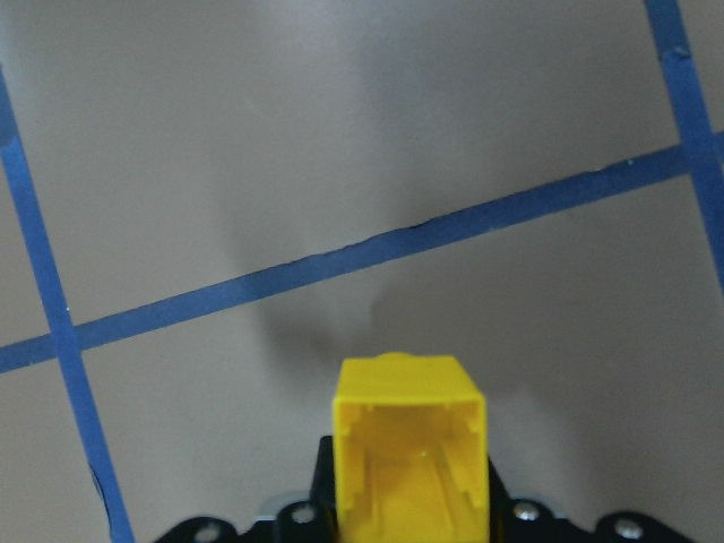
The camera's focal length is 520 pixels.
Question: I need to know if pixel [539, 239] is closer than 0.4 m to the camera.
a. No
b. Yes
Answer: b

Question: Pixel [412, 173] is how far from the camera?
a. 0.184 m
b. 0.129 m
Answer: a

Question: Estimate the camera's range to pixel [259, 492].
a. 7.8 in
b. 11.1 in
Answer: a

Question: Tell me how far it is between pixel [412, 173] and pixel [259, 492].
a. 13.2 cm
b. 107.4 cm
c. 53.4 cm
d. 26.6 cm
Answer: a

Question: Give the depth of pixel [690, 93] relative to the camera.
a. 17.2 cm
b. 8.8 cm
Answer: a

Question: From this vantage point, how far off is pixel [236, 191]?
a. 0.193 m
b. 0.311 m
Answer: a

